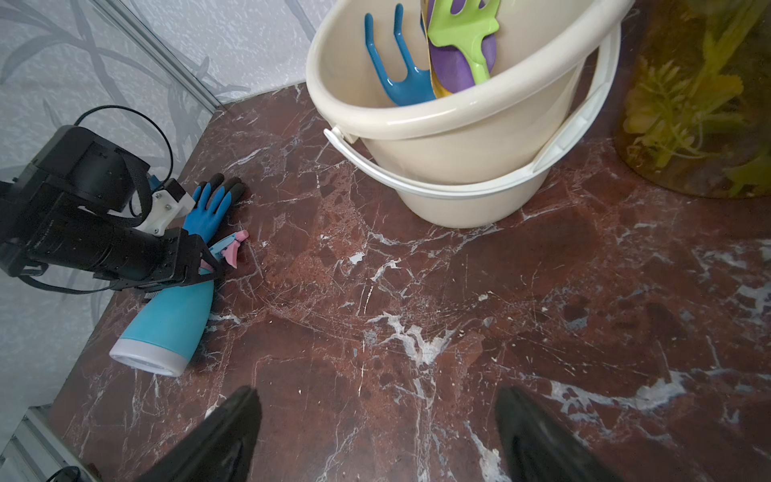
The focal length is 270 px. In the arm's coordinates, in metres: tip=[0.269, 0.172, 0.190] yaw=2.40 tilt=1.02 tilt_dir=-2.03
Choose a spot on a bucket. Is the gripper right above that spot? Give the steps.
Bucket: at (480, 136)
Spot straight below the gripper: (461, 399)
Offset right in the picture ≈ 0.053 m
Offset up in the picture ≈ 0.135 m
Picture right, in the arm's axes = (cos(yaw), sin(yaw)) = (cos(2.40), sin(2.40)) = (-0.737, 0.675)
Picture up, in the arm's axes = (-sin(yaw), cos(yaw)) = (-0.675, -0.737)
Move = offset right × picture right + offset up × picture up = 0.053 × (-0.737, 0.675) + 0.135 × (-0.675, -0.737) = (-0.130, -0.064) m
Goal = tip + move = (0.269, 0.172) + (-0.130, -0.064) = (0.139, 0.108) m
Length of the move = √((-0.130)² + (-0.064)²) = 0.145 m
Lined up (within 0.02 m)? 0.145 ≥ 0.02, so no
